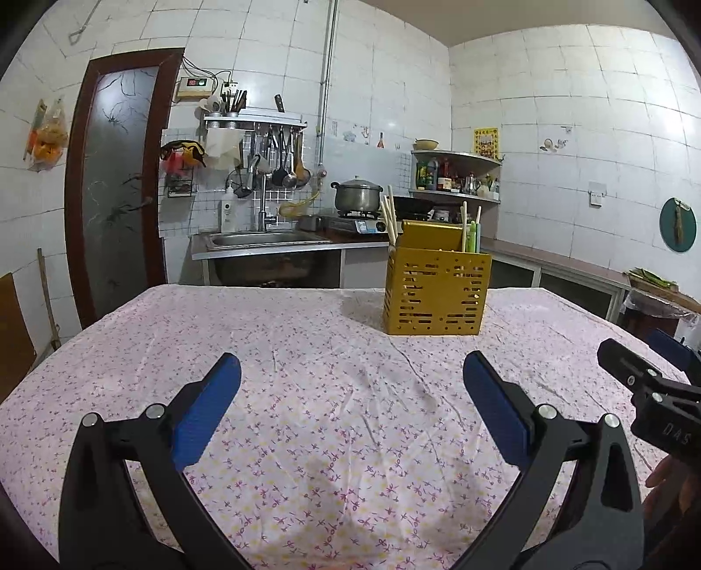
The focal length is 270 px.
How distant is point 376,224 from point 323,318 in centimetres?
93.1

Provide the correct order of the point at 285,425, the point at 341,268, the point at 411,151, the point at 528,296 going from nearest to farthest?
the point at 285,425 → the point at 528,296 → the point at 341,268 → the point at 411,151

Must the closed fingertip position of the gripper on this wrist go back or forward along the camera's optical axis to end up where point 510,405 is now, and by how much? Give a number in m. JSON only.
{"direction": "back", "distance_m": 0.062}

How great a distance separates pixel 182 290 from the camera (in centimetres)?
49.4

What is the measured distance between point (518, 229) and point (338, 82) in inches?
65.55

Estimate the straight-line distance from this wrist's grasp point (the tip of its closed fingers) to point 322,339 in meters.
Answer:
0.24

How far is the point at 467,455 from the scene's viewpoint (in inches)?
6.75

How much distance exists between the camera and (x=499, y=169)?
1.80 meters

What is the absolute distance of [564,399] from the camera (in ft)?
0.71

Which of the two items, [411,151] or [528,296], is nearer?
[528,296]

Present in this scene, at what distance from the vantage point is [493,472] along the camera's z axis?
5.87 inches

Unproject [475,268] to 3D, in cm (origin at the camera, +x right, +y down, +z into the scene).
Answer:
(18.2, -1.5, 36.5)

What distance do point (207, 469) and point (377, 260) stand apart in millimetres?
1220

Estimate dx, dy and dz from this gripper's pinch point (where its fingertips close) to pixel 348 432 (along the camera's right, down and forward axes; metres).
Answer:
(-0.001, 0.095, 0.073)

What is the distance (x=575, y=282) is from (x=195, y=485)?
1.53m

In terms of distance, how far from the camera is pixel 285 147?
133.2 centimetres

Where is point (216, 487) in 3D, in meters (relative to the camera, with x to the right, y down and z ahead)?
(-0.094, 0.146, 0.130)

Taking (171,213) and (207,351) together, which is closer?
(207,351)

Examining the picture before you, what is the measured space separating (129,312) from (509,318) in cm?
69.0

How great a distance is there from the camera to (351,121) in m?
1.58

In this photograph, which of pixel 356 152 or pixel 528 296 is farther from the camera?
pixel 356 152

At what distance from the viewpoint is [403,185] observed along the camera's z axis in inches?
77.46

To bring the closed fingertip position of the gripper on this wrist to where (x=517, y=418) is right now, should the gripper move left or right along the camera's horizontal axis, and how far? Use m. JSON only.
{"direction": "right", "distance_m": 0.051}

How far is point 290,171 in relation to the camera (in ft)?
4.44

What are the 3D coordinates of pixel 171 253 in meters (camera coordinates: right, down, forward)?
(-0.957, -0.138, 1.222)

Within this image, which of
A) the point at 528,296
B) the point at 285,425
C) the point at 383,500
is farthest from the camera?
the point at 528,296

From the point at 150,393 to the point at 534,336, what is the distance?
538 mm
